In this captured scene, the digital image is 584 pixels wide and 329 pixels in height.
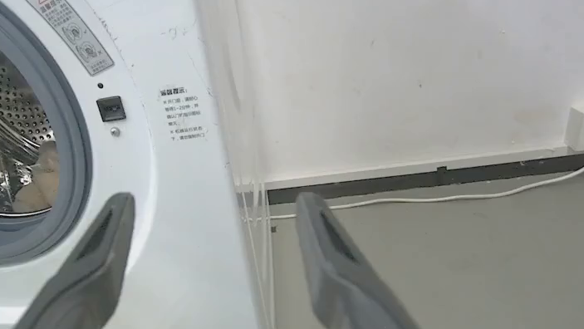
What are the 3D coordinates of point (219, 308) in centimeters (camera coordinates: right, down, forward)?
(-7.9, 15.9, 43.7)

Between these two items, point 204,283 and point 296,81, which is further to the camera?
point 296,81

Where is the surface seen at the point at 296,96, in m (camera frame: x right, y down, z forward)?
(0.006, -0.144, 0.892)

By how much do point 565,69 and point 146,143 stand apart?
2.873 ft

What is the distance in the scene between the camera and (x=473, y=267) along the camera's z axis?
31.51 inches

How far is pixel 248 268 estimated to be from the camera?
1.358 feet

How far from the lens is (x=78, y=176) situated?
14.49 inches

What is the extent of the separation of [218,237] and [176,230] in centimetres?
4.2

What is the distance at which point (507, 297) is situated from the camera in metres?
0.736

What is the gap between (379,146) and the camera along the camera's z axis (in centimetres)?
95.9

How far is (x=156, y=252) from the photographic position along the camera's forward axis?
0.394 m

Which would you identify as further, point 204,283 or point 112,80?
point 204,283

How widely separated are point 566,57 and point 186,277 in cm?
86.0

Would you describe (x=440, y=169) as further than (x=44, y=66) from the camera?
Yes

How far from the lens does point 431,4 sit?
0.827 meters

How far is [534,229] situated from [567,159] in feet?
0.724

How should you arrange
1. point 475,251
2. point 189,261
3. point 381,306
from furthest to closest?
point 475,251, point 189,261, point 381,306

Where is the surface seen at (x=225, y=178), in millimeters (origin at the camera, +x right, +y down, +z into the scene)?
(-60, 12, 359)

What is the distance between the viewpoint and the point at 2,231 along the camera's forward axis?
453 millimetres

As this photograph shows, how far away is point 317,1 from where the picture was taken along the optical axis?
0.805 m

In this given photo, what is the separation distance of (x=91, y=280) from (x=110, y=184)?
334mm

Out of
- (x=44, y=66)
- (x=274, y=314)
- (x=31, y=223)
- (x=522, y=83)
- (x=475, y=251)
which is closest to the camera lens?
(x=44, y=66)

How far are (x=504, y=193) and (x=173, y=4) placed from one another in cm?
87.8
